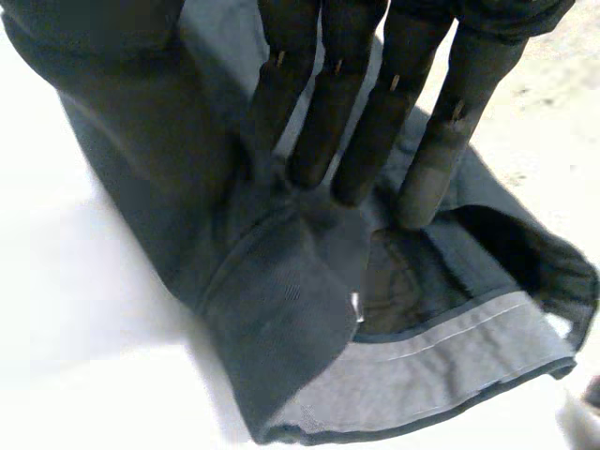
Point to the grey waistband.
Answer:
(441, 365)

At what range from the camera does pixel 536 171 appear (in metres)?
0.578

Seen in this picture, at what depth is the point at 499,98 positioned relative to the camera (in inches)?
23.41

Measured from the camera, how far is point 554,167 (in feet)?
1.846
